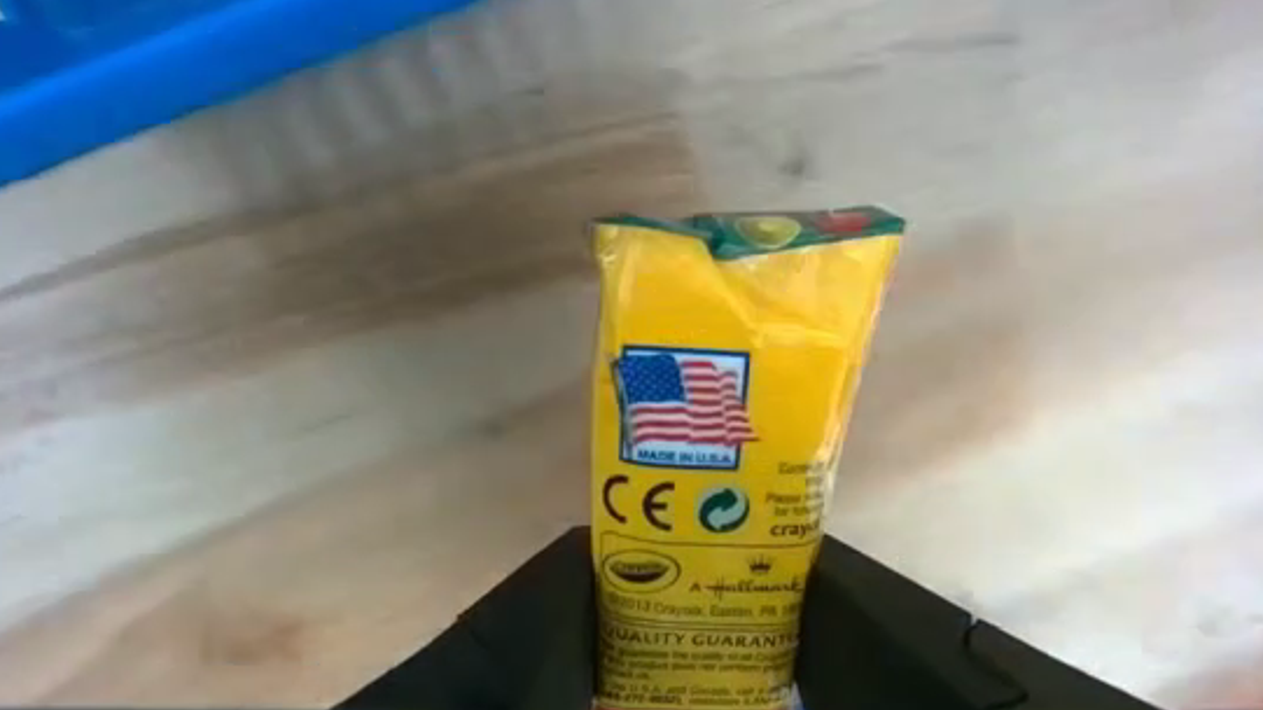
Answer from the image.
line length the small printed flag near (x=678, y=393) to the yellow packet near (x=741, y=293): 1.2 cm
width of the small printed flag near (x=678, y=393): 1.2 cm
